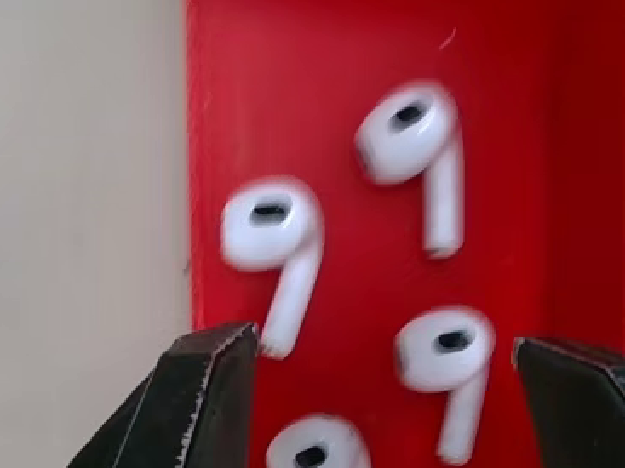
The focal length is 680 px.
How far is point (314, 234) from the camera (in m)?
0.13
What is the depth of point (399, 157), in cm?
12.8
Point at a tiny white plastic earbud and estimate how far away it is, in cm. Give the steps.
Position in the image: (407, 138)
Edges: (374, 178), (461, 164)
Size in the image = sqrt((461 - 374)^2 + (178 - 164)^2) = 88 px
Actual size: about 1.8 cm
Distance from the camera = focal length * actual size / size in the image = 680 * 1.8 / 88 = 13.9 cm
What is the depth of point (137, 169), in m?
0.13
